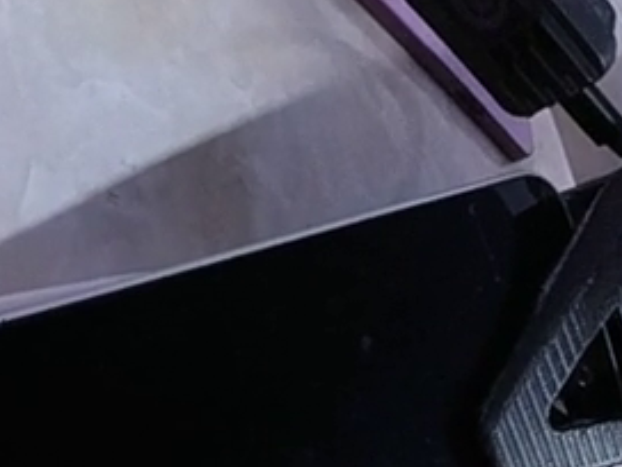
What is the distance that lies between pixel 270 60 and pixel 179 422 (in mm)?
124

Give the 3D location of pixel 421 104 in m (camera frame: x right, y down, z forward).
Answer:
(0.039, -0.045, 0.282)

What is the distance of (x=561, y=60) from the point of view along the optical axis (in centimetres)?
18.3

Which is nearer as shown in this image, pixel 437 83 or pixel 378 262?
pixel 378 262

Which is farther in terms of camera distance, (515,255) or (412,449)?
(515,255)

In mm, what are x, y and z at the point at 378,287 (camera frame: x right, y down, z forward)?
(12, 9, 143)

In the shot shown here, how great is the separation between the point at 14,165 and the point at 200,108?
0.056m

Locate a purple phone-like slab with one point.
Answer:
(403, 8)

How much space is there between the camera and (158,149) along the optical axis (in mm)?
167

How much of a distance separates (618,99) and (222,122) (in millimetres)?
101

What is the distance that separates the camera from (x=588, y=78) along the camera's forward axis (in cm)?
18.2

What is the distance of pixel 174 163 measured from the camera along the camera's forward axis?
0.556 ft

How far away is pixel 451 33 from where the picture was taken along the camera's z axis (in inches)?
7.72

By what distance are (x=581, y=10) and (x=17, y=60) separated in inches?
4.97

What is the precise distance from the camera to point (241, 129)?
19.3cm

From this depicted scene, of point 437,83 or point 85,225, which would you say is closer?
point 85,225

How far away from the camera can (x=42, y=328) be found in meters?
0.108

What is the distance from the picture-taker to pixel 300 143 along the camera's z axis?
0.211 meters
